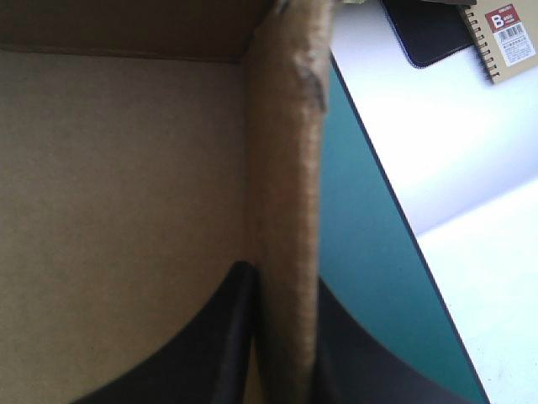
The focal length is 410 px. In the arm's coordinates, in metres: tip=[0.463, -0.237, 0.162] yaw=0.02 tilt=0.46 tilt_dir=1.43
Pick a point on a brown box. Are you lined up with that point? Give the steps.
Brown box: at (154, 172)
Going straight down, the gripper lands at: (248, 248)
Error right in the image ≈ -0.040 m
Error up in the image ≈ 0.037 m
Image right, in the arm's axes = (cos(yaw), sin(yaw)) = (cos(0.02), sin(0.02)) = (1.000, 0.020)
Image up, in the arm's axes = (-sin(yaw), cos(yaw)) = (-0.020, 1.000)
Move = error right * image right + error up * image up = -0.040 * (1.000, 0.020) + 0.037 * (-0.020, 1.000) = (-0.041, 0.036) m
Target = tip + move = (0.463, -0.237) + (-0.041, 0.036) = (0.422, -0.201) m
Distance to move = sqrt((-0.041)^2 + 0.036^2) = 0.055 m
Lined up (within 0.02 m)? 0.055 >= 0.02, so no
